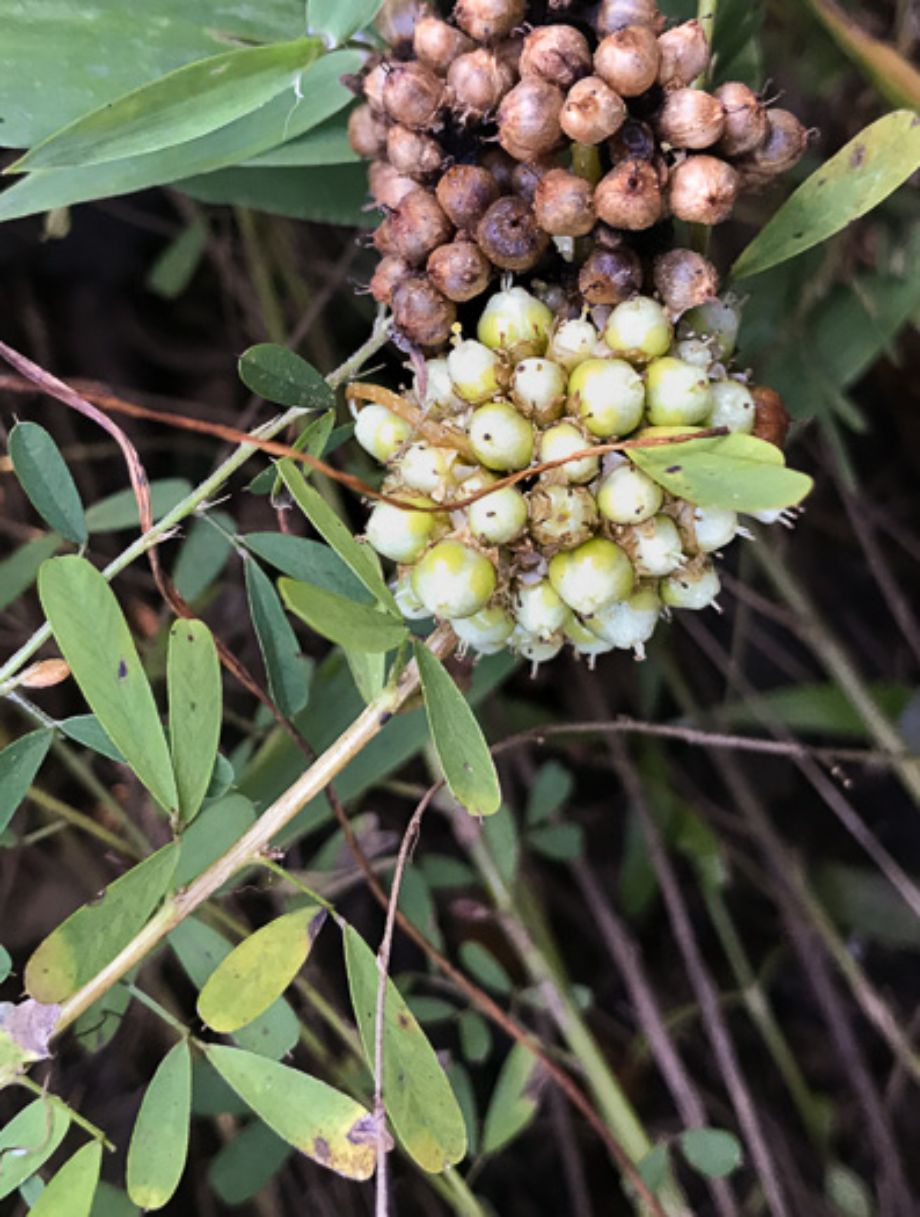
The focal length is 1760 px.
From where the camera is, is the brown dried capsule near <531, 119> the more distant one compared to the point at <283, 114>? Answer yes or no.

No

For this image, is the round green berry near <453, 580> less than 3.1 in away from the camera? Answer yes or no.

No

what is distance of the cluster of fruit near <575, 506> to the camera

4.9 in

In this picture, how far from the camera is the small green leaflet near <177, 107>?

5.1 in

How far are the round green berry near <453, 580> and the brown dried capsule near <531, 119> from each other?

1.3 in

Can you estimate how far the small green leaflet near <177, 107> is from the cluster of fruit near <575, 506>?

1.6 in

